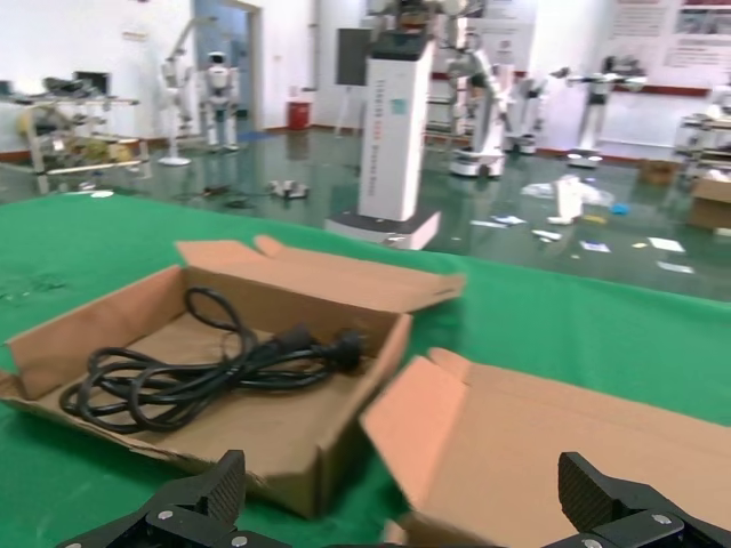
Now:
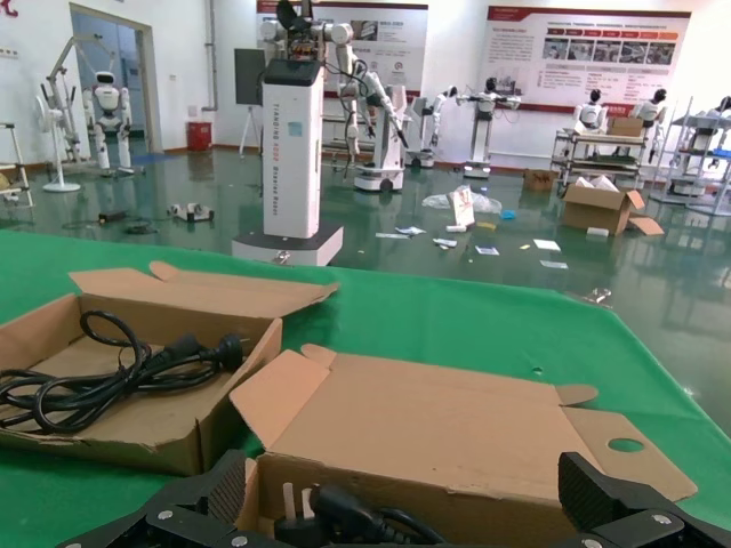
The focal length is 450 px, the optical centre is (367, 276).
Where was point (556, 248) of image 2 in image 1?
[678, 249]
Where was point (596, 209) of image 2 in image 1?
[727, 207]
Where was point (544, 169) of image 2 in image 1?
[665, 160]
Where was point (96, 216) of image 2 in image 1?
[202, 189]
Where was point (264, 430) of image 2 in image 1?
[409, 480]
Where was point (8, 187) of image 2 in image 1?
[130, 159]
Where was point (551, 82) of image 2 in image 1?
[682, 61]
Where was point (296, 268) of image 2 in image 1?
[410, 253]
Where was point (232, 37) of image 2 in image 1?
[336, 17]
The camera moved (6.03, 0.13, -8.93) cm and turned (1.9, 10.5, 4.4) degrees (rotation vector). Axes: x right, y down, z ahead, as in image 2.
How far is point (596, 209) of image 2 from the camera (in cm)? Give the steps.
Same point in image 1: (727, 207)
Lens distortion: small
With the camera's turn undone = (727, 207) rotated by (-1.9, -10.5, -4.4) degrees = (602, 208)
Shift in x = 602 - 596 = 6 px, too small to triangulate
Estimated depth ≈ 433.1 cm
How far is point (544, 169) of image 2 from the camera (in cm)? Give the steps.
Same point in image 1: (665, 160)
Lens distortion: small
With the camera's turn undone = (665, 160) rotated by (-1.9, -10.5, -4.4) degrees = (548, 168)
Shift in x = 548 - 544 = 4 px, too small to triangulate
Estimated depth ≈ 648.3 cm
